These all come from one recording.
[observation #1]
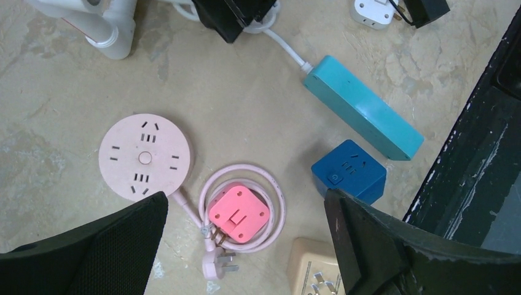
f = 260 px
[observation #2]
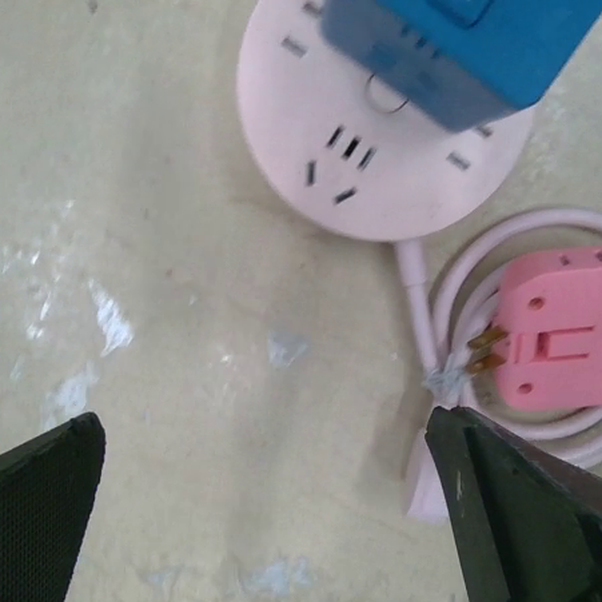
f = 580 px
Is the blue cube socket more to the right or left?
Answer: Right.
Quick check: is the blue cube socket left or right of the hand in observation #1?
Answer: Right.
